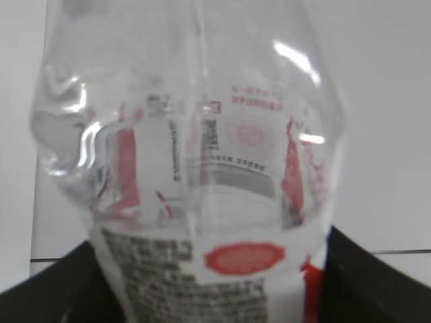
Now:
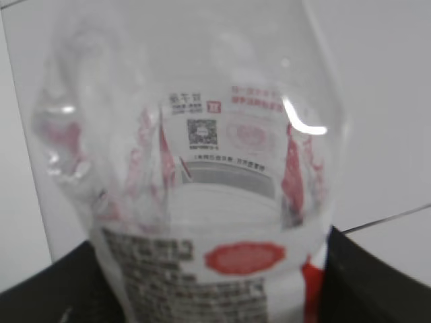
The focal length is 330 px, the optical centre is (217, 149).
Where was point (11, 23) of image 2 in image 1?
out of view
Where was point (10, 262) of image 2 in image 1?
out of view
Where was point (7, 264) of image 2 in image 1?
out of view
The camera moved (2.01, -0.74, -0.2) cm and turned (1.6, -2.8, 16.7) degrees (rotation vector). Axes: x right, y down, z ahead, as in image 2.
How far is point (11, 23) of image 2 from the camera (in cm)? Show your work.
Match in image 1: out of view, so can't triangulate
Depth by eye ≈ 35.0 cm
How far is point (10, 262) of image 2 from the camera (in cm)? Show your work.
Match in image 1: out of view, so can't triangulate
Depth by eye ≈ 30.9 cm
